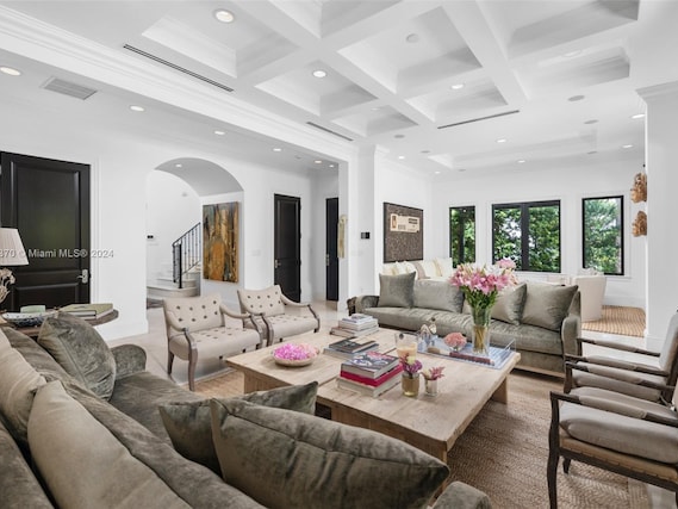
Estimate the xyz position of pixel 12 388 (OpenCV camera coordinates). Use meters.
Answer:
(-1.03, 0.42, 1.16)

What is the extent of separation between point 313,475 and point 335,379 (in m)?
1.52

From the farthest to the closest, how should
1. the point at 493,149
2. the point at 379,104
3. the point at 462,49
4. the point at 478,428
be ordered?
the point at 493,149 > the point at 379,104 > the point at 462,49 > the point at 478,428

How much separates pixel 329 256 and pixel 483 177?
4020 millimetres

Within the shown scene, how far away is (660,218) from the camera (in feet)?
13.0

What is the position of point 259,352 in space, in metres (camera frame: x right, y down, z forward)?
(-0.60, 0.73, 2.74)

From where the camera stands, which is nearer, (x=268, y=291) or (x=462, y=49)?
(x=462, y=49)

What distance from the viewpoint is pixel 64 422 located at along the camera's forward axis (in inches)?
35.4

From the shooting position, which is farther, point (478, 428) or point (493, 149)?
point (493, 149)

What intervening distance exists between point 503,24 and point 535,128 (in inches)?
104

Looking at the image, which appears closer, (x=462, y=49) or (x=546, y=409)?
(x=546, y=409)

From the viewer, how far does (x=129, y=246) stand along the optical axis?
5.03m

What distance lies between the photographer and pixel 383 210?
6853 mm

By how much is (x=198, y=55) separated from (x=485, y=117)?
359 centimetres

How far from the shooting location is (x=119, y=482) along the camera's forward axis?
733 mm

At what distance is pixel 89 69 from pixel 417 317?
3.94 metres

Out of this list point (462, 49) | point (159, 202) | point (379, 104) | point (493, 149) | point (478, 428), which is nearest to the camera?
point (478, 428)

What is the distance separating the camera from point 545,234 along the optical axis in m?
7.77

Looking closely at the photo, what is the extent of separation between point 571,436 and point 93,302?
17.0 ft

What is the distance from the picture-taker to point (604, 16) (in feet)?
9.63

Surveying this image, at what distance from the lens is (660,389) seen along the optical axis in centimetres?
181

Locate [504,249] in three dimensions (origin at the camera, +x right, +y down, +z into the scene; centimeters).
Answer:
(378, -11, 827)

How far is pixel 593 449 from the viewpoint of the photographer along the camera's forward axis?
1602 millimetres
